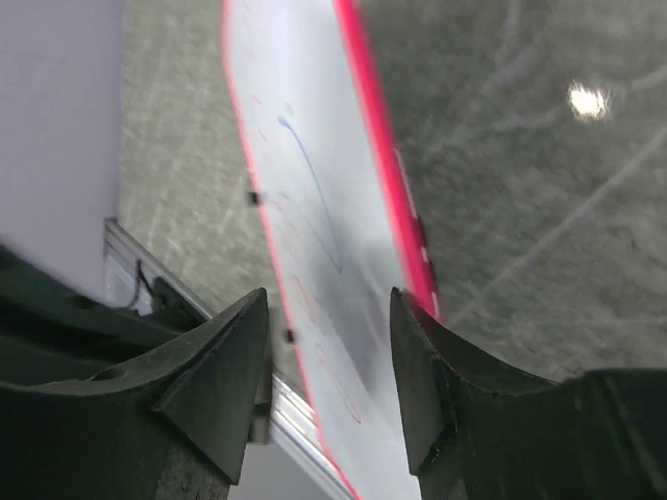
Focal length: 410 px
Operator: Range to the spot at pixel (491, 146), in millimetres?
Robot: I'd estimate 301mm.
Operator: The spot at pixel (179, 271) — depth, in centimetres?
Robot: Around 63.0cm.
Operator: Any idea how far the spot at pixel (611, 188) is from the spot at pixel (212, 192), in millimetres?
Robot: Around 445mm.
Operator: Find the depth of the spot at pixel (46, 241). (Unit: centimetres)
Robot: It's about 71.6cm away.
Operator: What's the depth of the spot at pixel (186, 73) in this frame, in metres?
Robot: 0.534m from the camera.
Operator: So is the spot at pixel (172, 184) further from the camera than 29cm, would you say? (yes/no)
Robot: yes
